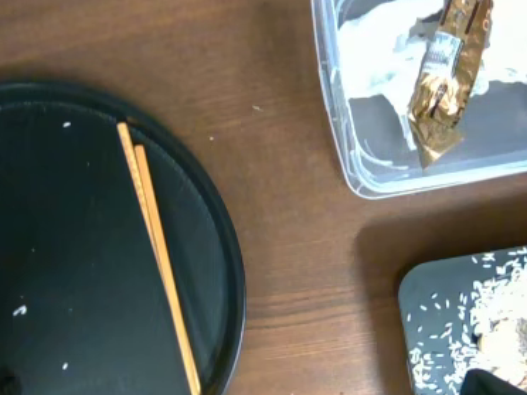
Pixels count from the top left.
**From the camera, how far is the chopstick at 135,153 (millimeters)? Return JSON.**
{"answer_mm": 388}

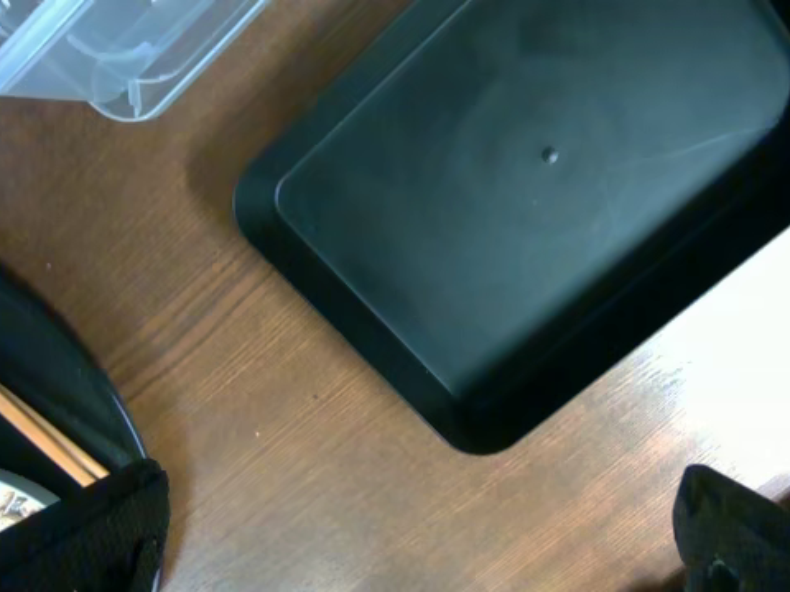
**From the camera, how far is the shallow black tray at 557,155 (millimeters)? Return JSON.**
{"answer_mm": 272}

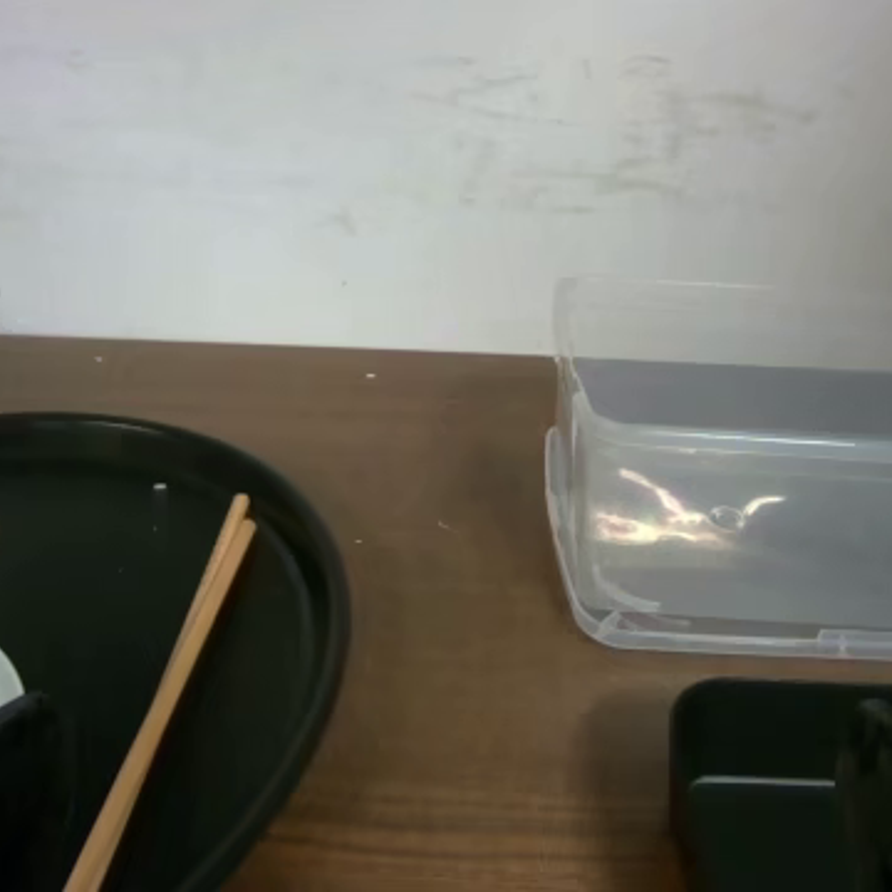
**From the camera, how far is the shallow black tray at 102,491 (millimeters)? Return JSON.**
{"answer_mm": 430}

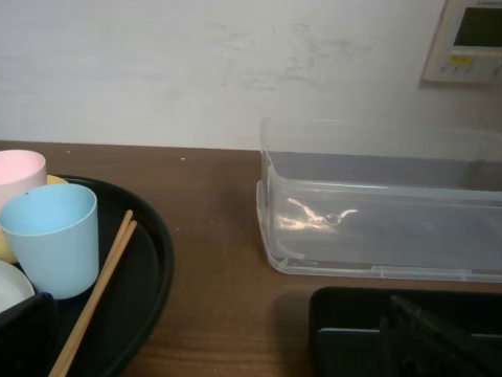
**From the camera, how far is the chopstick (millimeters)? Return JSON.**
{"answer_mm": 237}

